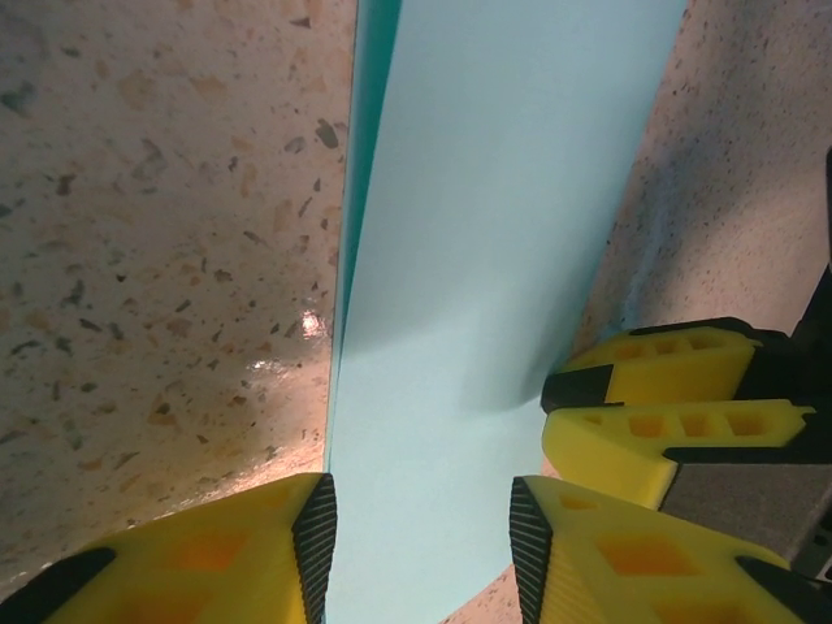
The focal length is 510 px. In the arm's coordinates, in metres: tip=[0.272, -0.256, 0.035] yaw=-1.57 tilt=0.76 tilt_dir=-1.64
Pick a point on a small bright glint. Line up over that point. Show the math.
Small bright glint: pixel (310, 324)
Where the gripper would land: (340, 425)
Error right in the picture ≈ -0.004 m
Error up in the picture ≈ 0.027 m
Picture right, in the arm's axes = (cos(yaw), sin(yaw)) = (cos(-1.57), sin(-1.57)) = (0.001, -1.000)
Picture up, in the arm's axes = (-sin(yaw), cos(yaw)) = (1.000, 0.001)
Move = error right · picture right + error up · picture up = -0.004 · (0.001, -1.000) + 0.027 · (1.000, 0.001) = (0.027, 0.004) m
Goal = tip + move = (0.272, -0.256) + (0.027, 0.004) = (0.299, -0.252) m
Length of the move = √(0.027² + 0.004²) = 0.027 m
Lined up to begin with (within 0.02 m)? 0.027 ≥ 0.02, so no
